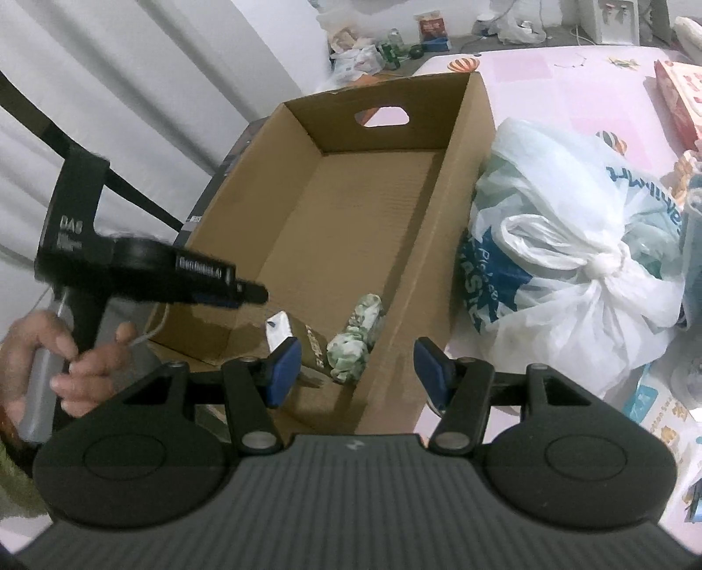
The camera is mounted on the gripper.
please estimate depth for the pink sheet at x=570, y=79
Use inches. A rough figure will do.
Roughly 15 inches from the viewpoint.
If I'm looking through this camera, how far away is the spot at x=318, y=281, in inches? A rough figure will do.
I'd estimate 15 inches.
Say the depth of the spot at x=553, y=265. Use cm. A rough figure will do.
I'd say 19 centimetres.
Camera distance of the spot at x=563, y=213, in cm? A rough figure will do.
Roughly 19 centimetres.
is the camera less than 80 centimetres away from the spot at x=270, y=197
Yes.
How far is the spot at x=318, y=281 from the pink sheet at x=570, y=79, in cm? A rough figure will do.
Looks like 51 centimetres.
